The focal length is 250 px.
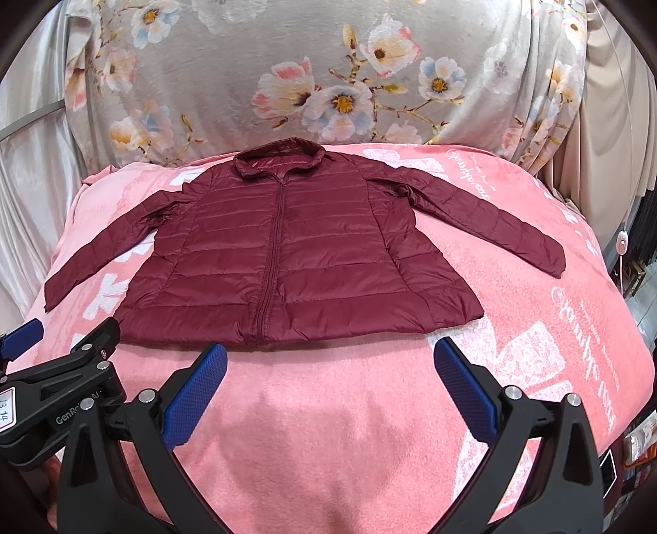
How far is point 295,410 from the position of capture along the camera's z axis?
22.7cm

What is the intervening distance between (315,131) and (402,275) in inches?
22.56

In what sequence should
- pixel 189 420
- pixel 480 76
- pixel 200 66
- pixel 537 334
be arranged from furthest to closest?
pixel 480 76 → pixel 200 66 → pixel 537 334 → pixel 189 420

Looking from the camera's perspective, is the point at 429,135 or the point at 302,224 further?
the point at 429,135

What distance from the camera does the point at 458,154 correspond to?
0.693m

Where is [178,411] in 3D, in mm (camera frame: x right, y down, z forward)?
(-49, 48, 62)

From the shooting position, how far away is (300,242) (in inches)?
15.58

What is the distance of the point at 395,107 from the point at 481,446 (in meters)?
0.813

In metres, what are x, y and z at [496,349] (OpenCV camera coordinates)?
(0.218, 0.107, 0.262)

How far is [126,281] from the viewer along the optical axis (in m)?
0.357

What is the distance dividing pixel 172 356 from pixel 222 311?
9.8 cm

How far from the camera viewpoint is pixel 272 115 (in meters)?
0.621

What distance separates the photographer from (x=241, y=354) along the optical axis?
27.3cm

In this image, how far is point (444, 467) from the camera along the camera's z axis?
17.0 centimetres

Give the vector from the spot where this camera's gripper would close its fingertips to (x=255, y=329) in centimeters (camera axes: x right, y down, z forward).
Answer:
(-7.9, 3.0, 12.6)

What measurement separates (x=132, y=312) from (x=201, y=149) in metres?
0.613

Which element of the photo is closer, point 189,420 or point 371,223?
point 189,420

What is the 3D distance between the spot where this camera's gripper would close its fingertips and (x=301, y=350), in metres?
0.165

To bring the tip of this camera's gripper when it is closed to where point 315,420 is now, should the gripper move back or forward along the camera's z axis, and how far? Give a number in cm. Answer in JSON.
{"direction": "forward", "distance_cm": 9.1}

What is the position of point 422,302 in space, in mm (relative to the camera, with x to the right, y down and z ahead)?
(114, 43, 288)

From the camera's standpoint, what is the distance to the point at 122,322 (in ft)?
0.871

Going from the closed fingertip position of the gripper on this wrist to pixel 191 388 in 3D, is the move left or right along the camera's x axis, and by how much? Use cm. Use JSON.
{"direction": "left", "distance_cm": 5.1}

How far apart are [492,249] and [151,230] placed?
2.353 ft

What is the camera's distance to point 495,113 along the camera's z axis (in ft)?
1.897

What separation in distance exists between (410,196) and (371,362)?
353 millimetres

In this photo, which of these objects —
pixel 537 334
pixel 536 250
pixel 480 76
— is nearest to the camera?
pixel 537 334

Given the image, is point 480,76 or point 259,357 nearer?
point 259,357
